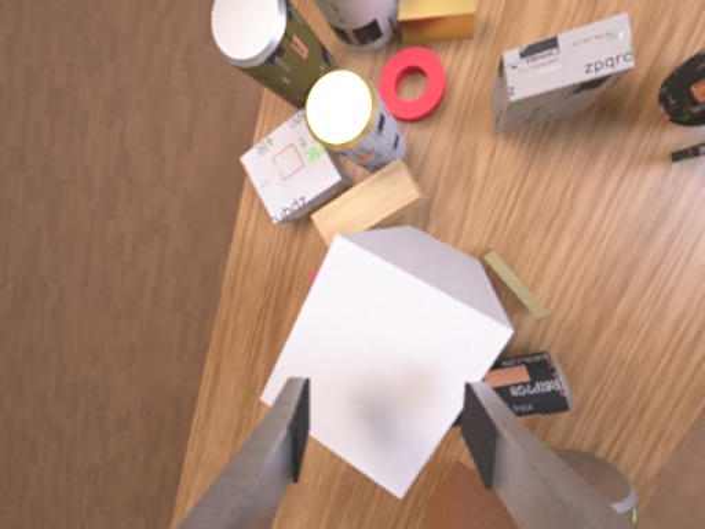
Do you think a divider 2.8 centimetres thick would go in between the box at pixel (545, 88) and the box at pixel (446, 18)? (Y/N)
Y

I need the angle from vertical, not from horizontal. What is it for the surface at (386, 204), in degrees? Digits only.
89

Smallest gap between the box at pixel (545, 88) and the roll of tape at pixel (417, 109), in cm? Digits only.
4.3

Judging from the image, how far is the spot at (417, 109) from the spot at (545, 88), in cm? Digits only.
12.0

